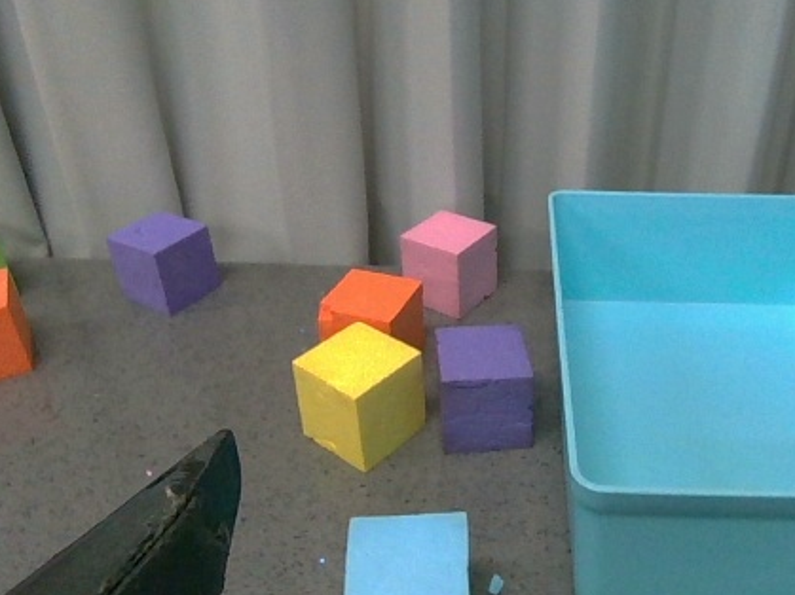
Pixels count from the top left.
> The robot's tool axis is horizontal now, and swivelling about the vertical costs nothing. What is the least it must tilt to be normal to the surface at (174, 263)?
2°.
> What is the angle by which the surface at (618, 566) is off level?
86°.
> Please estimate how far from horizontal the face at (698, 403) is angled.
1°.
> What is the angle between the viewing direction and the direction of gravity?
58°.
